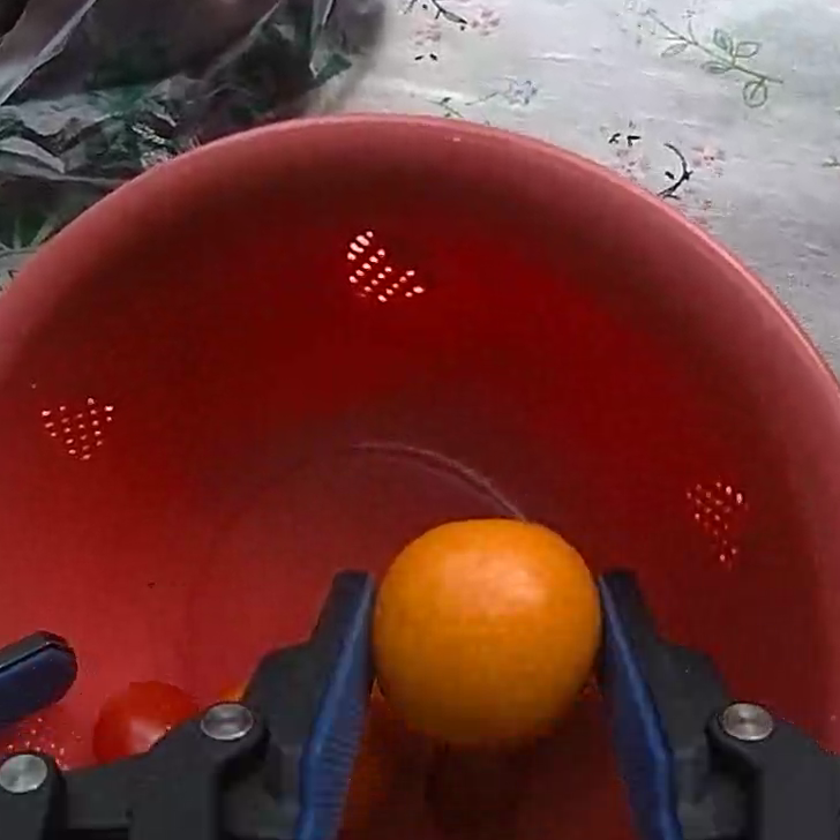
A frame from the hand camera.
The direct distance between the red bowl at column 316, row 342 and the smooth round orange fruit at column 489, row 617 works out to 8 centimeters.
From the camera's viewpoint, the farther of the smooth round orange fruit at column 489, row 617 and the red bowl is the red bowl.
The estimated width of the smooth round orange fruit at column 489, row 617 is 4 centimeters.
